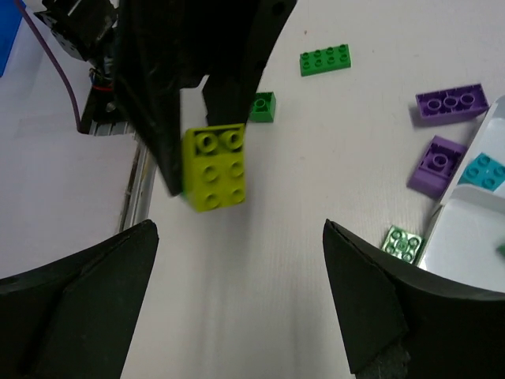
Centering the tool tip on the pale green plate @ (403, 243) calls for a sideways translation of 150 millimeters right.
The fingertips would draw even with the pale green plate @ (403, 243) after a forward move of 68 millimeters.
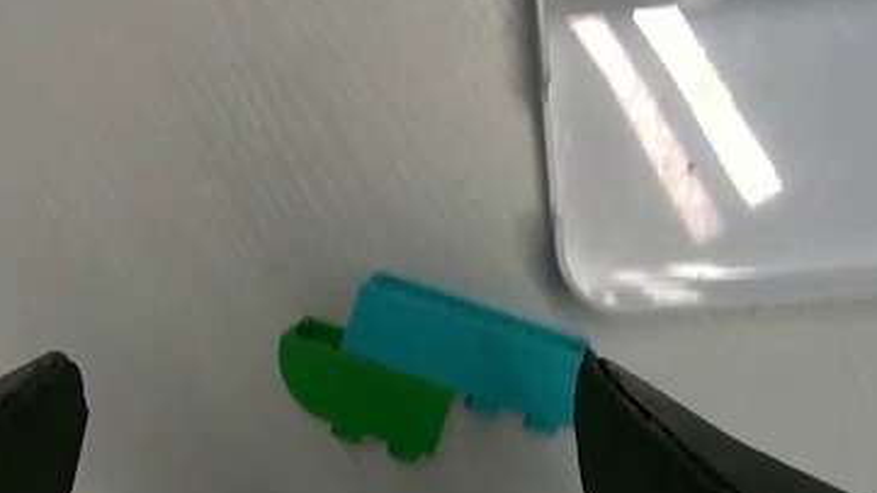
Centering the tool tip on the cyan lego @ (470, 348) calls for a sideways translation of 32 millimeters right.
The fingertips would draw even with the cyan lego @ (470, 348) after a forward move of 57 millimeters.
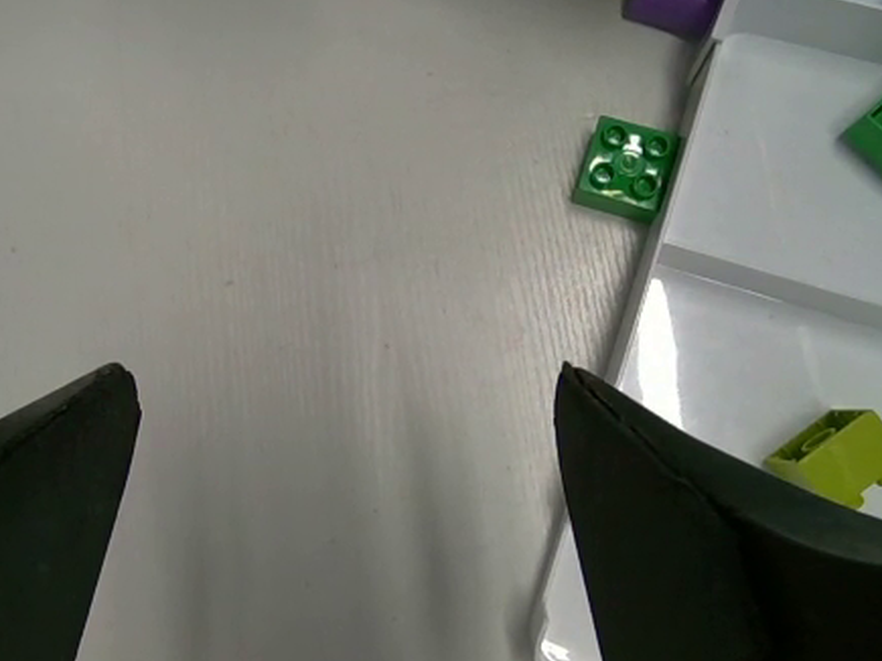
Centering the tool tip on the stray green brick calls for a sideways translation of 101 millimeters right.
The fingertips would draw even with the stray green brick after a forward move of 149 millimeters.
